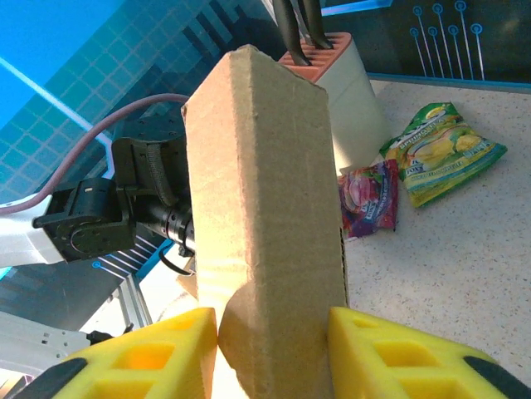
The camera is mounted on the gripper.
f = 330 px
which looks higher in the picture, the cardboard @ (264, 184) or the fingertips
the cardboard @ (264, 184)
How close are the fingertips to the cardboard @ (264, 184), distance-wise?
40 mm
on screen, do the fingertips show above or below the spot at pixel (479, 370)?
above
